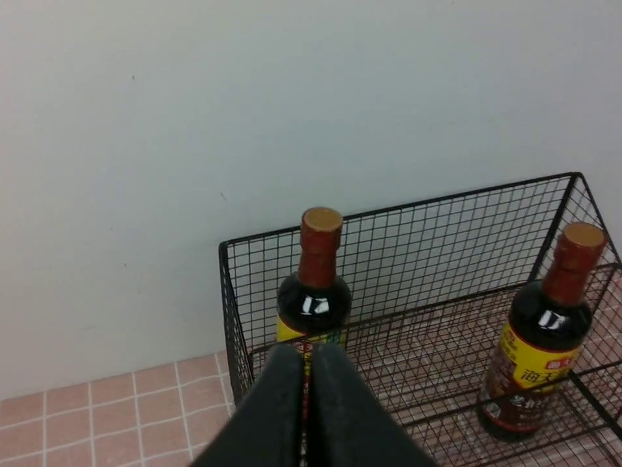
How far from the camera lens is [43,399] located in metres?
0.643

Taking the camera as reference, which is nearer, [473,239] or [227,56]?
[227,56]

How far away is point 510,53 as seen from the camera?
0.520 metres

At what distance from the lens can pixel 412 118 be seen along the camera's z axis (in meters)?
0.539

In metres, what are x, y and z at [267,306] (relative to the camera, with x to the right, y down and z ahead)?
(-0.049, 0.081, 0.646)

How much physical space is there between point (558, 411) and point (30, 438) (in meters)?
0.562

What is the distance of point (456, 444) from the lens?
60.9 cm

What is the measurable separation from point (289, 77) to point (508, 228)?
0.332 metres

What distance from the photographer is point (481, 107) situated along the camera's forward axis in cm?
55.1

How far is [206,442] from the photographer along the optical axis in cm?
60.8

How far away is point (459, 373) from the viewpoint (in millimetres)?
680

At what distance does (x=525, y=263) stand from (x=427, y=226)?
167mm

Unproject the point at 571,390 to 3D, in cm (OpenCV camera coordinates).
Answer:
(28.9, 17.5, 66.0)

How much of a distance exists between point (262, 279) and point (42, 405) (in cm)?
28.3

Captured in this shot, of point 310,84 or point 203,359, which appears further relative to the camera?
point 203,359

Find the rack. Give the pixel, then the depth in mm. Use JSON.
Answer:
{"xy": [416, 213], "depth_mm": 618}

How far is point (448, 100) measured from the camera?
1.759ft
